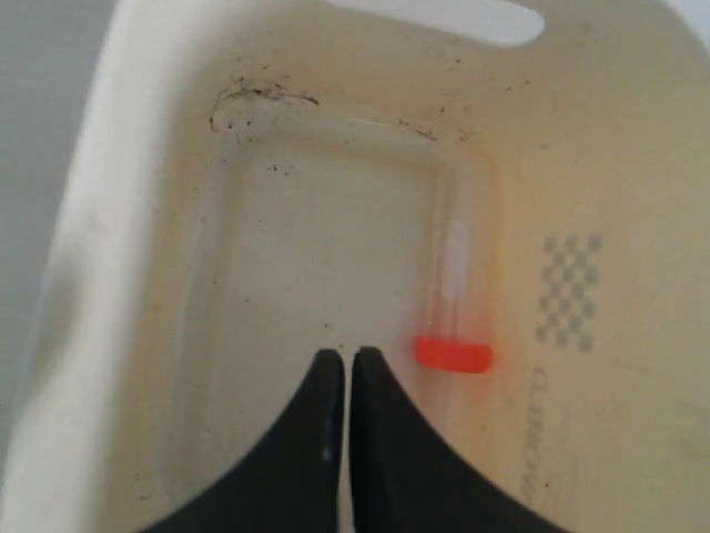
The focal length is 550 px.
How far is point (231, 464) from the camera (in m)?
0.253
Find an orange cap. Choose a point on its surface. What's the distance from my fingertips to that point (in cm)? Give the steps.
Where the fingertips would meet: pixel (350, 388), depth ≈ 12.0 cm
Orange cap: pixel (454, 353), depth ≈ 25.4 cm
Forward = object depth - fingertip depth = 25.4 - 12.0 = 13.4 cm
Right of the fingertips ≈ 4.8 cm
Down from the fingertips ≈ 1.9 cm
Distance = sqrt(forward^2 + right^2 + down^2) = sqrt(13.4^2 + 4.8^2 + 1.9^2) = 14.4 cm
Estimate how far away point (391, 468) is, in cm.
7.3
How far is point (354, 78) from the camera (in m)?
0.241
